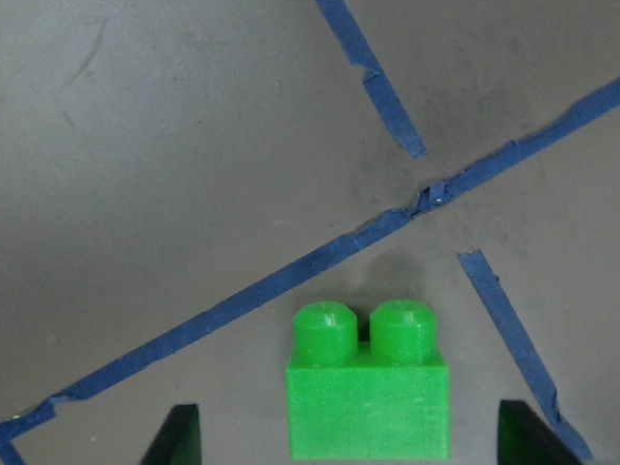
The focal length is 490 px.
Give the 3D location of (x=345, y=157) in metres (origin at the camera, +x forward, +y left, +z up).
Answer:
(0.208, -0.015, 0.032)

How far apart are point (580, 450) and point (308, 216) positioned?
159 mm

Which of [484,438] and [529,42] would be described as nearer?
[529,42]

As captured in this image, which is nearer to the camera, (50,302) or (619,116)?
(619,116)

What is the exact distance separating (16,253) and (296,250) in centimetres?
13.2

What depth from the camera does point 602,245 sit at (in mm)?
202

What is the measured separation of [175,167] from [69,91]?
0.058 m

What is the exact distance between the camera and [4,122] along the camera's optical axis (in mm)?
221

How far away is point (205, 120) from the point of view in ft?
0.696

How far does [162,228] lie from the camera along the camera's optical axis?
219 millimetres

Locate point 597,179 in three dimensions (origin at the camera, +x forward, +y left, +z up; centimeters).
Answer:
(19.9, -11.8, 2.2)

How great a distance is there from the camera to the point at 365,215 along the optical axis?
21.0cm

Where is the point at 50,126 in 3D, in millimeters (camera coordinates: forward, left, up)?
(219, 116, 48)

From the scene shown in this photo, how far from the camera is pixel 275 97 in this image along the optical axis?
0.208 meters

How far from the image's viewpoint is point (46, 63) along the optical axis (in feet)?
0.708

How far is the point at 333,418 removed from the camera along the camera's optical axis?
0.188 metres

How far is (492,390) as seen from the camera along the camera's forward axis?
21.3 cm

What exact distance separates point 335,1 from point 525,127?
0.094 meters

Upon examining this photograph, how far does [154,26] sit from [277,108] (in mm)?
64

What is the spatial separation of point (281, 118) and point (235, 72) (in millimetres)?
28
